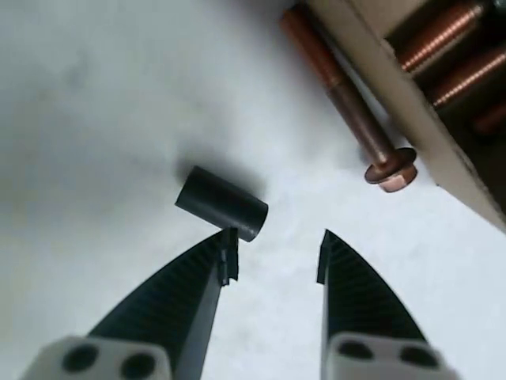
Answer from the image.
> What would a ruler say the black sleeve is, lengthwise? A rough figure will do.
~3 centimeters.
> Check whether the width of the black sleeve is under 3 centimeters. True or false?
True.
